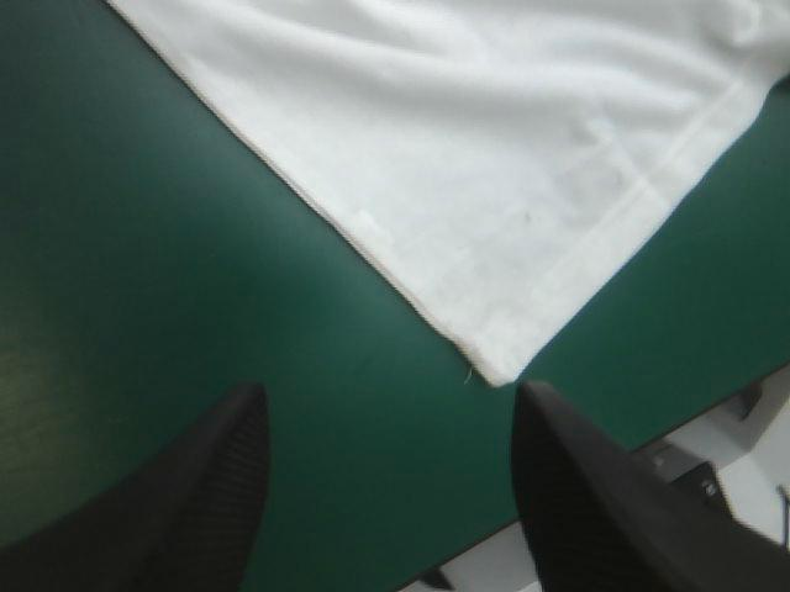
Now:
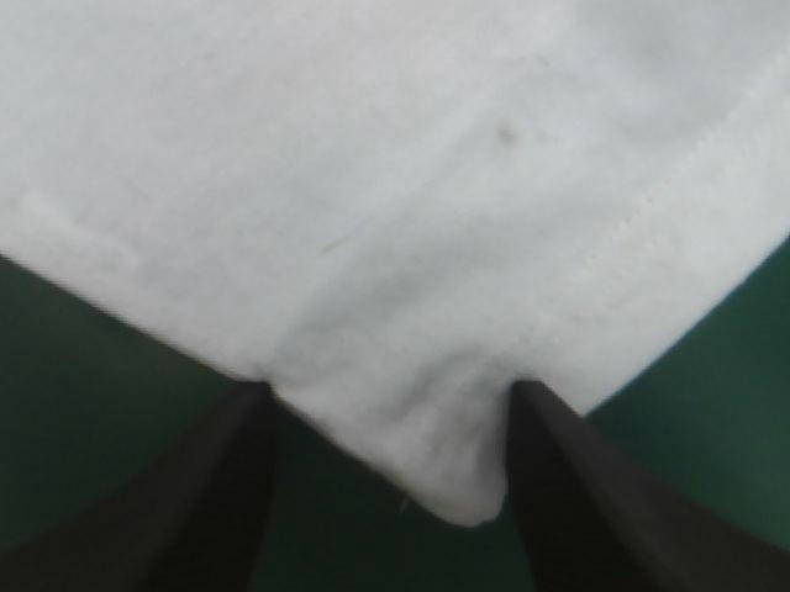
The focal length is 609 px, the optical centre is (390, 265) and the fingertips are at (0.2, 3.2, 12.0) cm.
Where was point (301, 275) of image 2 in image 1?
[448, 257]
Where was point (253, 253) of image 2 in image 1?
[433, 245]
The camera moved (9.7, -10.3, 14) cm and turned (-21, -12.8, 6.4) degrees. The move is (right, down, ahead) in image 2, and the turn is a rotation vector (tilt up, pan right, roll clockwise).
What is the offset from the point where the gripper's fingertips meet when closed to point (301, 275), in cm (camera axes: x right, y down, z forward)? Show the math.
Match in image 1: (448, 257)
Lens distortion: small
Without the rotation = (448, 257) rotated by (21, 12.8, -6.4) degrees = (588, -1)
Disparity in x = 588 - 301 = 287 px
Pixels from centre = 588 - 390 = 198 px
Depth = (focal length × move right - pixels from centre × move ahead) / disparity = (609 × 9.7 - 198 × 14) / 287 = (5907.3 - 2772) / 287 = 3135.3 / 287 = 10.9 cm
Right of the camera = (x - centre x) × depth / focal length = (301 - 390) × 10.9 / 609 = -1.6 cm
Down from the camera = (y - centre y) × depth / focal length = (275 - 265) × 10.9 / 609 = 0.2 cm
From the fingertips = (right, down, depth) - fingertips = (-1.6, 0.2, 10.9) - (0.2, 3.2, 12.0) = (-1.8, -3.0, -1.1) cm
Between the fingers? no
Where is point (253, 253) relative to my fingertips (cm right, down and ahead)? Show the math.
Match in image 1: (433, 245)
Lens distortion: small
Without the rotation = (433, 245) rotated by (21, 12.8, -6.4) degrees = (569, -13)
Disparity in x = 569 - 253 = 316 px
Pixels from centre = 569 - 390 = 179 px
Depth = (focal length × move right - pixels from centre × move ahead) / disparity = (609 × 9.7 - 179 × 14) / 316 = (5907.3 - 2506) / 316 = 3401.3 / 316 = 10.8 cm
Right of the camera = (x - centre x) × depth / focal length = (253 - 390) × 10.8 / 609 = -2.4 cm
Down from the camera = (y - centre y) × depth / focal length = (253 - 265) × 10.8 / 609 = -0.2 cm
From the fingertips = (right, down, depth) - fingertips = (-2.4, -0.2, 10.8) - (0.2, 3.2, 12.0) = (-2.6, -3.4, -1.2) cm
Between the fingers? no
